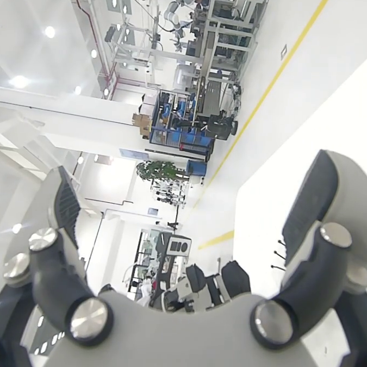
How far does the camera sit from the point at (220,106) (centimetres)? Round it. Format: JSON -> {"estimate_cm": 441}
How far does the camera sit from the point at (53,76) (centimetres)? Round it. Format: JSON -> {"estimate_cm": 528}
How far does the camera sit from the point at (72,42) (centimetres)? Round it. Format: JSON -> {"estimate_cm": 552}
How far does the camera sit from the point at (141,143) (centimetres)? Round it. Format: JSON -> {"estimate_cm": 517}
